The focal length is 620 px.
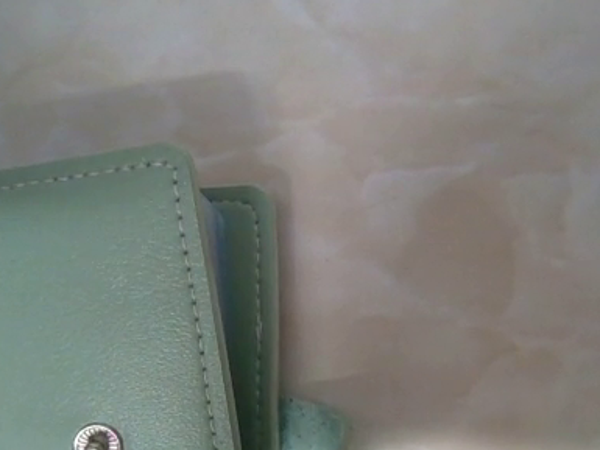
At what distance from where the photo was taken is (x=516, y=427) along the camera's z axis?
11.3cm

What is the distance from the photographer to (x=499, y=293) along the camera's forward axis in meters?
0.11

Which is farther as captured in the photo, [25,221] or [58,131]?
[58,131]

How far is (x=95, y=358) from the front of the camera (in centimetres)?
10.9

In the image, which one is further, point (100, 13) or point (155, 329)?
point (100, 13)

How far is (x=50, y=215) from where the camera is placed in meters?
0.11

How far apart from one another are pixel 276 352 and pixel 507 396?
45mm

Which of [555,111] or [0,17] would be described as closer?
[555,111]

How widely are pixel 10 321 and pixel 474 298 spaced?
86 mm

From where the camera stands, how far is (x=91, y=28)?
0.13 m

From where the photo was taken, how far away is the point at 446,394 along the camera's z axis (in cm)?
11.6

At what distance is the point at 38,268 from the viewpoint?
110mm

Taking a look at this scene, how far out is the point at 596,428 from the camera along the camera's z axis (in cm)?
10.9

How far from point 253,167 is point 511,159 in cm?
5.0

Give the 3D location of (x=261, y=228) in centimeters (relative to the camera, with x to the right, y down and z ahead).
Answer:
(-0.7, 0.1, 12.0)

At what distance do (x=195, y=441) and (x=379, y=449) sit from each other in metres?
0.04

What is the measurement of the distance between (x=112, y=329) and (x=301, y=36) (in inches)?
2.57

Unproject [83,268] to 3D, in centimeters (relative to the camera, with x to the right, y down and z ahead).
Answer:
(-3.8, 0.8, 10.8)

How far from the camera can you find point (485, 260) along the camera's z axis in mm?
114

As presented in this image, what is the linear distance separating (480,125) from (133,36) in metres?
0.07

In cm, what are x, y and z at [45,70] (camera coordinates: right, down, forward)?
(-5.4, -3.3, 13.6)
